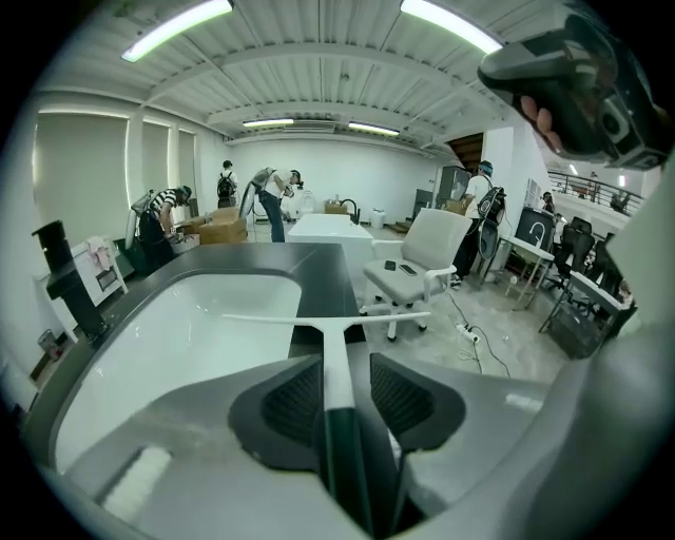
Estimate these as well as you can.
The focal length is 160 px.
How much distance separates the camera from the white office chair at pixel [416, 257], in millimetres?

It's about 1191mm away.

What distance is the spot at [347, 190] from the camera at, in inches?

Approximately 169.4in.

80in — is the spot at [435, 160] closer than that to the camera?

no

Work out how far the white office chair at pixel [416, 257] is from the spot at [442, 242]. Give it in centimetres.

It comes to 26.1cm.

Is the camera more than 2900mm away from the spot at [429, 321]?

no

